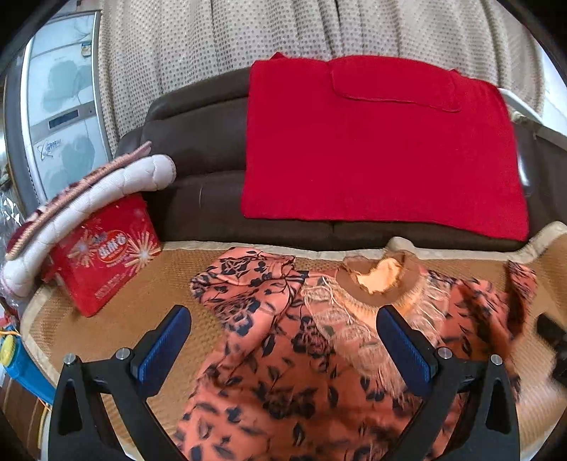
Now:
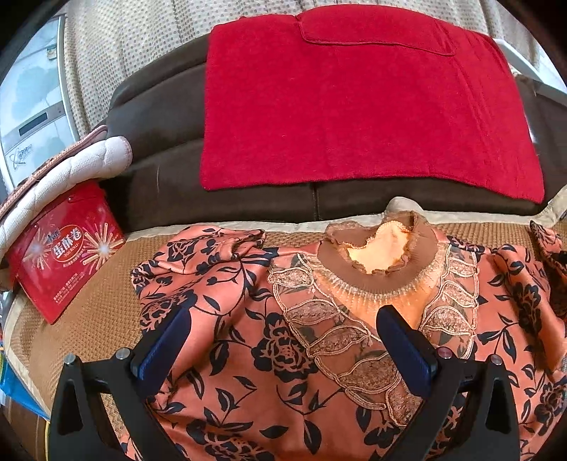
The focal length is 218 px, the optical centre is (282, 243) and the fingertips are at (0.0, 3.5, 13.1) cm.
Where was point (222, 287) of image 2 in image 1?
[275, 296]
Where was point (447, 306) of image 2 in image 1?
[421, 317]
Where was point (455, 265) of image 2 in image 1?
[431, 291]
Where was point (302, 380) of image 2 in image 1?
[325, 359]
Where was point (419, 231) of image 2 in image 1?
[407, 266]
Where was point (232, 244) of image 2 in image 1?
[280, 267]
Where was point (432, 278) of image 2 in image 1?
[412, 298]
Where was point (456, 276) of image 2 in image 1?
[430, 298]
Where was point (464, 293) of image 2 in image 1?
[435, 310]
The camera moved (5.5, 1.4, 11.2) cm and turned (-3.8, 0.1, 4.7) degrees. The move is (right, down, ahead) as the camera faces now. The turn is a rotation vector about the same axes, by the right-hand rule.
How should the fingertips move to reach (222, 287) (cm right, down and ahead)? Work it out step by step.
Match in image 1: (275, 296)
Lens distortion: small
With the camera's turn undone = (275, 296) rotated by (3.8, -0.1, -4.7) degrees = (278, 281)
Disparity in x = 278 - 222 = 56 px
Pixels from centre = 278 - 282 = -4 px
Depth = (focal length · move right - pixels from centre · move ahead) / disparity = (218 · 5.5 - (-4) · 11.2) / 56 = (1199 - (-44.8)) / 56 = 1243.8 / 56 = 22.2 cm
Right of the camera ≈ -6.4 cm
Down from the camera ≈ 4.6 cm
Offset = (right, down, depth) - fingertips = (-6.4, 4.6, 22.2) - (0.0, 3.5, 13.1) = (-6.4, 1.1, 9.1) cm
Would closing now pinch that exact spot? no
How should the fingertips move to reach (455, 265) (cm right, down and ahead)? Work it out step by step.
Match in image 1: (431, 291)
Lens distortion: large, but it has little effect on this depth
With the camera's turn undone = (431, 291) rotated by (3.8, -0.1, -4.7) degrees = (432, 264)
Disparity in x = 432 - 455 = -23 px
Pixels from centre = 432 - 282 = 150 px
Depth = (focal length · move right - pixels from centre · move ahead) / disparity = (218 · 5.5 - 150 · 11.2) / (-23) = (1199 - 1680) / (-23) = -481 / (-23) = 20.9 cm
Right of the camera ≈ 21.7 cm
Down from the camera ≈ 2.7 cm
Offset = (right, down, depth) - fingertips = (21.7, 2.7, 20.9) - (0.0, 3.5, 13.1) = (21.7, -0.8, 7.8) cm
Would closing now pinch that exact spot? no
